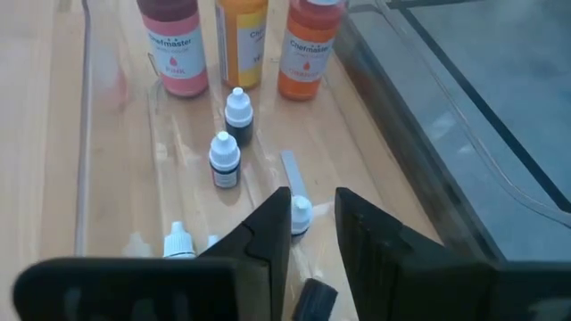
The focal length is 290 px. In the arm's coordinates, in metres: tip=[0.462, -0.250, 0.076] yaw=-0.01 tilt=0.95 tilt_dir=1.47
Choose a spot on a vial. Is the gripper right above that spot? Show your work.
Vial: pixel (225, 151)
Spot straight below the gripper: (285, 260)
Gap right in the image ≈ -0.038 m
Gap up in the image ≈ 0.045 m
Image right, in the arm's axes = (cos(yaw), sin(yaw)) = (cos(-0.01), sin(-0.01)) = (1.000, -0.010)
Image up, in the arm's axes = (-sin(yaw), cos(yaw)) = (0.010, 1.000)
Move = gap right · image right + gap up · image up = -0.038 · (1.000, -0.010) + 0.045 · (0.010, 1.000) = (-0.038, 0.045) m
Target = tip + move = (0.462, -0.250) + (-0.038, 0.045) = (0.424, -0.205) m
Distance to move = √((-0.038)² + 0.045²) = 0.059 m
Lined up (within 0.02 m)? 0.059 ≥ 0.02, so no
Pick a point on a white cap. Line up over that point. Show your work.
White cap: pixel (238, 111)
Spot straight below the gripper: (285, 260)
Gap right in the image ≈ -0.034 m
Gap up in the image ≈ 0.070 m
Image right, in the arm's axes = (cos(yaw), sin(yaw)) = (cos(-0.01), sin(-0.01)) = (1.000, -0.010)
Image up, in the arm's axes = (-sin(yaw), cos(yaw)) = (0.010, 1.000)
Move = gap right · image right + gap up · image up = -0.034 · (1.000, -0.010) + 0.070 · (0.010, 1.000) = (-0.033, 0.070) m
Target = tip + move = (0.462, -0.250) + (-0.033, 0.070) = (0.429, -0.180) m
Distance to move = √((-0.033)² + 0.070²) = 0.077 m
Lined up to begin with (within 0.02 m)? 0.077 ≥ 0.02, so no
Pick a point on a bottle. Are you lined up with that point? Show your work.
Bottle: pixel (314, 14)
Spot straight below the gripper: (285, 260)
Gap right in the image ≈ 0.006 m
Gap up in the image ≈ 0.120 m
Image right, in the arm's axes = (cos(yaw), sin(yaw)) = (cos(-0.01), sin(-0.01)) = (1.000, -0.010)
Image up, in the arm's axes = (-sin(yaw), cos(yaw)) = (0.010, 1.000)
Move = gap right · image right + gap up · image up = 0.006 · (1.000, -0.010) + 0.120 · (0.010, 1.000) = (0.007, 0.120) m
Target = tip + move = (0.462, -0.250) + (0.007, 0.120) = (0.469, -0.130) m
Distance to move = √(0.007² + 0.120²) = 0.120 m
Lined up (within 0.02 m)? 0.120 ≥ 0.02, so no
